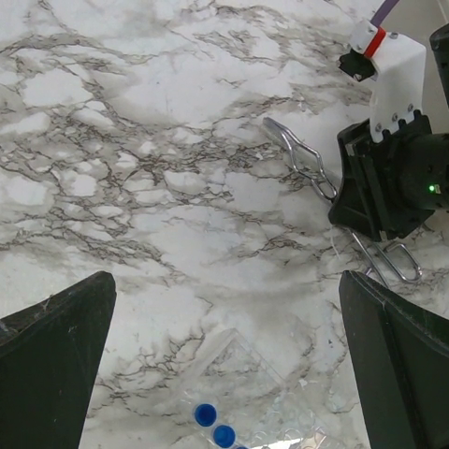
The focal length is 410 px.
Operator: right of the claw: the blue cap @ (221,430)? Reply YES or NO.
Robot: NO
